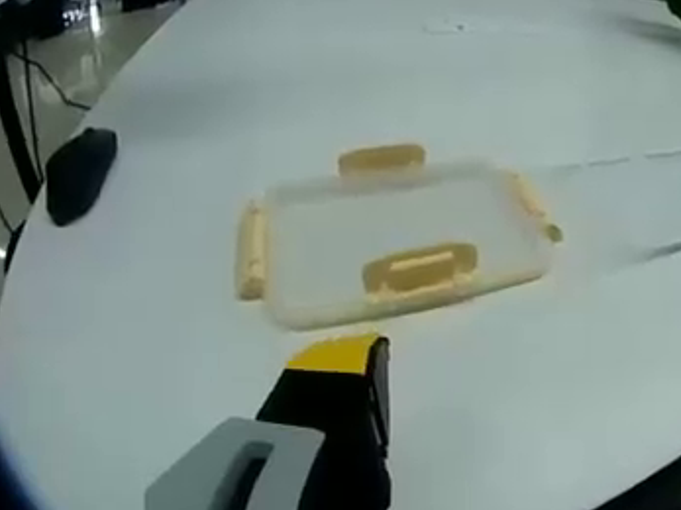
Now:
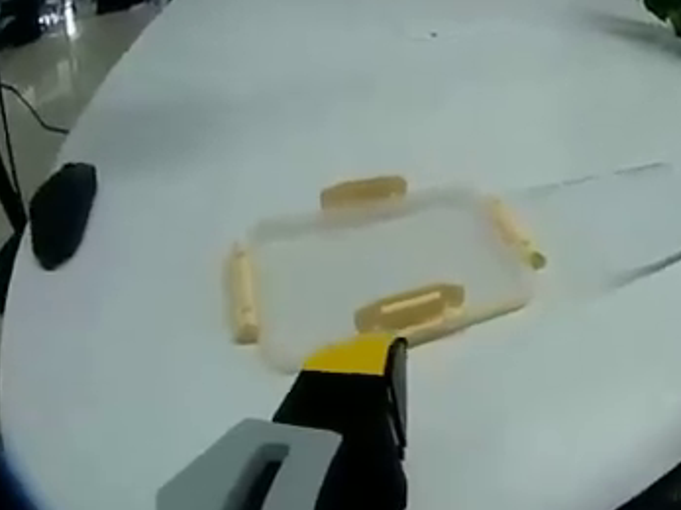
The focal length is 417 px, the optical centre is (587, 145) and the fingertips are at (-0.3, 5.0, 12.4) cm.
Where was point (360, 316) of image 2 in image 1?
[368, 271]
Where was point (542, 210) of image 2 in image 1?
[563, 189]
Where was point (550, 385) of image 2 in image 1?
[562, 357]
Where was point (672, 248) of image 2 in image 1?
out of view
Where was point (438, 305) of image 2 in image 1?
[449, 267]
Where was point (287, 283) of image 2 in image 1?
[298, 242]
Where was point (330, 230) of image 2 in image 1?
[347, 196]
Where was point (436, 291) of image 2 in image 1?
[449, 250]
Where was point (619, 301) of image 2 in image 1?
[638, 278]
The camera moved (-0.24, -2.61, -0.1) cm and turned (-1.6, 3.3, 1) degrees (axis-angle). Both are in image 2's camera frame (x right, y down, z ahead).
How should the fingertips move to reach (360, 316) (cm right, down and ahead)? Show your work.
Same point in image 1: (368, 271)
Lens distortion: too large to triangulate
Depth by eye ≈ 16.9 cm
Right of the camera ≈ -11.1 cm
Down from the camera ≈ 8.4 cm
From the fingertips = (right, down, depth) − fingertips = (-11.1, 8.4, 16.9) − (-0.3, 5.0, 12.4) = (-10.8, 3.4, 4.5) cm
Between the fingers? no
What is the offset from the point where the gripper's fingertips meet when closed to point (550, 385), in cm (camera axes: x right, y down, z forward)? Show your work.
Same point in image 1: (562, 357)
Lens distortion: too large to triangulate
Depth by eye ≈ 19.7 cm
Right of the camera ≈ -2.0 cm
Down from the camera ≈ 12.9 cm
From the fingertips = (right, down, depth) − fingertips = (-2.0, 12.9, 19.7) − (-0.3, 5.0, 12.4) = (-1.7, 7.9, 7.3) cm
Between the fingers? no
